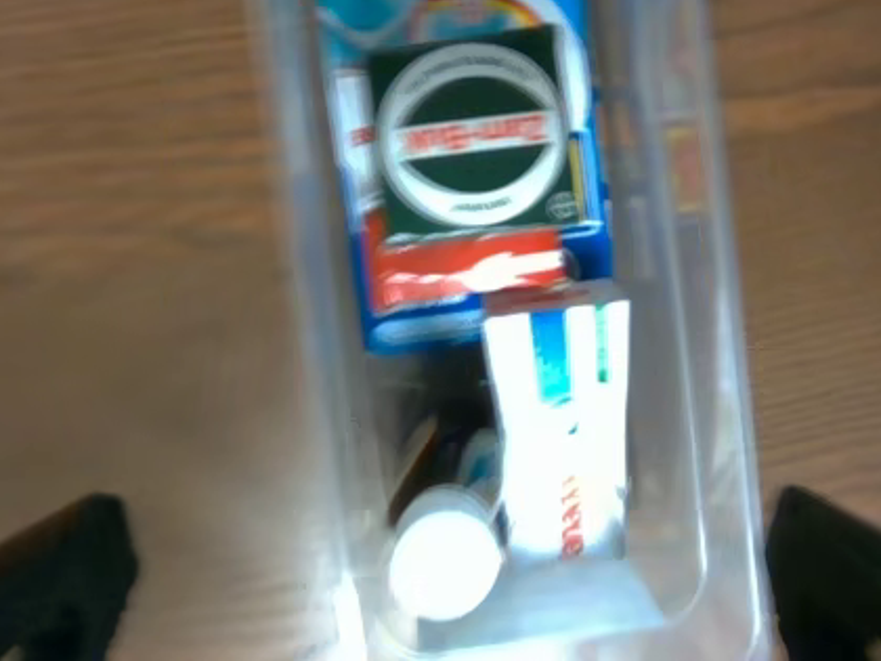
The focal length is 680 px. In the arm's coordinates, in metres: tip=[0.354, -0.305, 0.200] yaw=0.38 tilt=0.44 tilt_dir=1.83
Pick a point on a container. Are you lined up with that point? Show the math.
Container: at (668, 601)
Where the gripper would land: (405, 353)
Offset right in the picture: about 0.101 m
Offset up in the picture: about -0.090 m
Picture right, in the arm's axes = (cos(yaw), sin(yaw)) = (cos(0.38), sin(0.38)) = (0.929, 0.371)
Picture up, in the arm's axes = (-sin(yaw), cos(yaw)) = (-0.371, 0.929)
Move = offset right * picture right + offset up * picture up = 0.101 * (0.929, 0.371) + (-0.090) * (-0.371, 0.929) = (0.127, -0.046) m
Target = tip + move = (0.354, -0.305) + (0.127, -0.046) = (0.481, -0.351) m
Distance to move = sqrt(0.127^2 + (-0.046)^2) = 0.135 m
Lined up (within 0.02 m)? 0.135 >= 0.02, so no
